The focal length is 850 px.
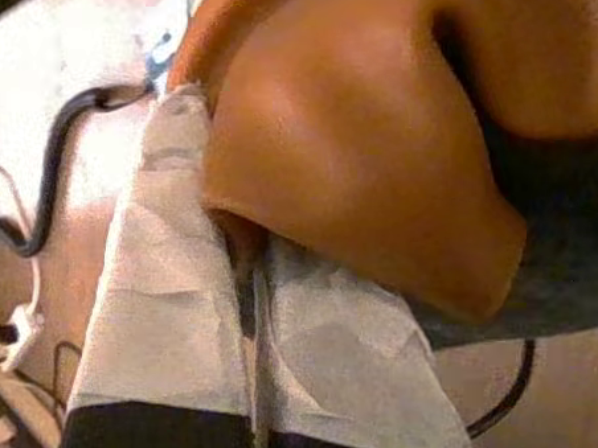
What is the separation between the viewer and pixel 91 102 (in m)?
1.136

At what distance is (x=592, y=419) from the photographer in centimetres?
68.2

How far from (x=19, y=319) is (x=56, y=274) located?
0.154 metres

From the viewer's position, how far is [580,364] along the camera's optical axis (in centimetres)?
67.9

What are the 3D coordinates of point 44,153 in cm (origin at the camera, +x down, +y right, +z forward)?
(-10.8, -39.7, 127.5)

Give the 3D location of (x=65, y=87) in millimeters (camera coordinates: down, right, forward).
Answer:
(-201, -346, 1211)

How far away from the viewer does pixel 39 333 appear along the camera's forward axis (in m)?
1.428

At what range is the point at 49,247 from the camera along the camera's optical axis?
4.450 feet

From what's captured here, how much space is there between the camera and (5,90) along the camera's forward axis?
1.386 metres

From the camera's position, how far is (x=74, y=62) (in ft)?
3.861

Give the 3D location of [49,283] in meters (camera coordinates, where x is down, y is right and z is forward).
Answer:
(0.100, -0.416, 1.374)

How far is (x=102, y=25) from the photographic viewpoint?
109.6 centimetres

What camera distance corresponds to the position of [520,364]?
0.719 m
